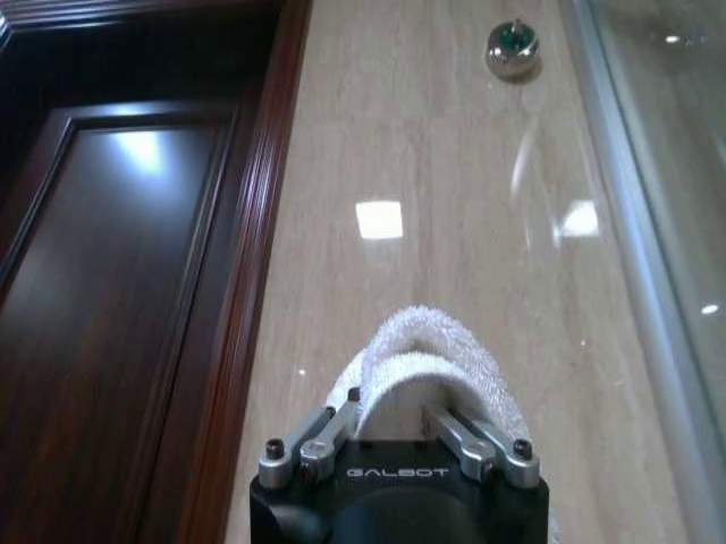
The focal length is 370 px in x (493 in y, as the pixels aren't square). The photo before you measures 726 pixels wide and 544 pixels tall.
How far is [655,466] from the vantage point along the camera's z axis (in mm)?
337

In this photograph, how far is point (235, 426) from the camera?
1.279ft

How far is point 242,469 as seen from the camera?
37.7cm

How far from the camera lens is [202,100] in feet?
2.318

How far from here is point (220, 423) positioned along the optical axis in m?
0.391

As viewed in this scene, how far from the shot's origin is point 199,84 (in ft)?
2.335

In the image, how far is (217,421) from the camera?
0.392 m
